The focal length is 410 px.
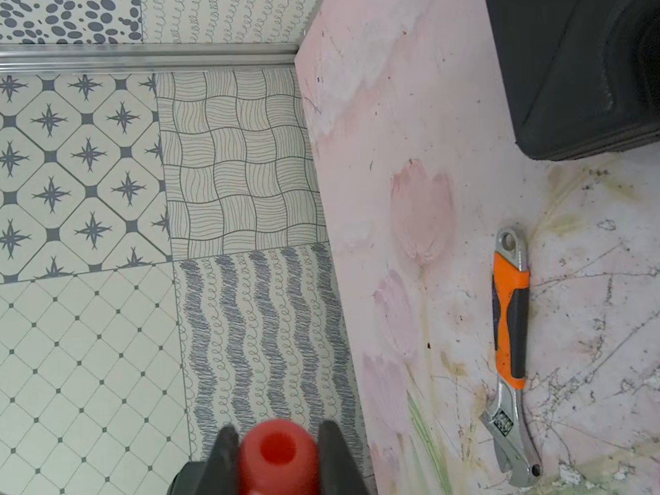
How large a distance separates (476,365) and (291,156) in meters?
0.462

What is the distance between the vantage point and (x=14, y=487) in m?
0.506

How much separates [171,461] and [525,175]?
0.560m

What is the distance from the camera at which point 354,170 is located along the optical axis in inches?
22.75

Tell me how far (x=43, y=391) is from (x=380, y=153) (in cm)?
53.8

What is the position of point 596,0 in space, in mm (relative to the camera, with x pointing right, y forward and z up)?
(125, 206, 110)

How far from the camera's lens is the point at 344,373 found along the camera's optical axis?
28.11 inches

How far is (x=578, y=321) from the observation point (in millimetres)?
320

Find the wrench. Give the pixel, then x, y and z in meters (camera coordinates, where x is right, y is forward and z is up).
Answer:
(509, 353), at (0.140, 0.363, -0.077)

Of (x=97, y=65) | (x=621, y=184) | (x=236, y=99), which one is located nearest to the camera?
(x=621, y=184)

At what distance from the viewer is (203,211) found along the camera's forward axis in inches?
26.03

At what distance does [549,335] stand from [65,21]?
69.6 cm

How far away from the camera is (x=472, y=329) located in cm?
41.8

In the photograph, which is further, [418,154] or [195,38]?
[195,38]

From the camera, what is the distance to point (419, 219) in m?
0.463

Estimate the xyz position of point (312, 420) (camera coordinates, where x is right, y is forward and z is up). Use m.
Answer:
(-0.032, 0.680, -0.251)

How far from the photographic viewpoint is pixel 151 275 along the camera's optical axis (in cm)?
61.3
